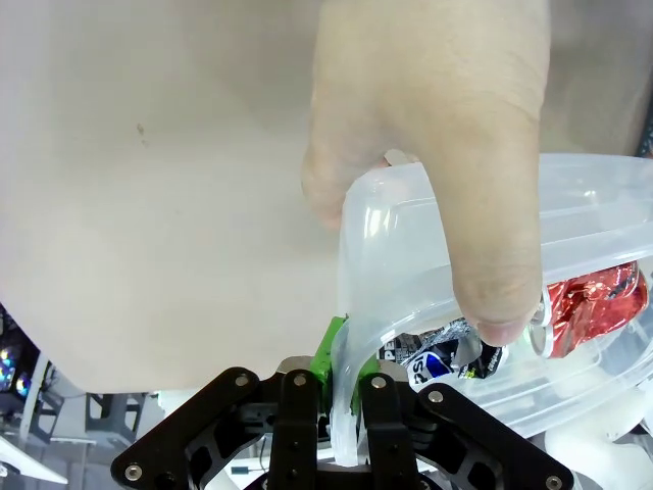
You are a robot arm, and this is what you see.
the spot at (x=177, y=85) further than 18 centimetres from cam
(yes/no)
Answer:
Yes
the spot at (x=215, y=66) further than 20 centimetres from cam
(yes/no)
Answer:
Yes
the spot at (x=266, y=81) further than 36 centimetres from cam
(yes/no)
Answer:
No
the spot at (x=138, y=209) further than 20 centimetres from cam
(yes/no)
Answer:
Yes
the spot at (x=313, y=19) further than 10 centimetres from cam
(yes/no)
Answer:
Yes
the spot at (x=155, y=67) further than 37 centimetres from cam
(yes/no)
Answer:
No
